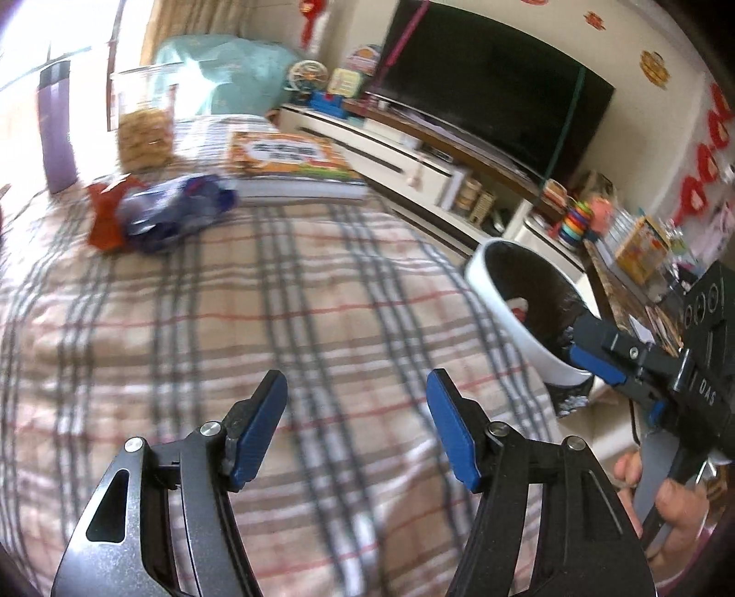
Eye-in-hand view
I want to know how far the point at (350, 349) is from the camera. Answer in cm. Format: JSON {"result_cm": 18.5}
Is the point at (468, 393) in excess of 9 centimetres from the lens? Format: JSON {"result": true}
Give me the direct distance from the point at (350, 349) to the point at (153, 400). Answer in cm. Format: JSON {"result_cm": 12.9}
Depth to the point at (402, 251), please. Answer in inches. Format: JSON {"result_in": 10.4}
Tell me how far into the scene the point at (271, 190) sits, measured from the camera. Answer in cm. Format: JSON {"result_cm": 26.9}
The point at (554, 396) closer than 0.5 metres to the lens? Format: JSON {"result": true}
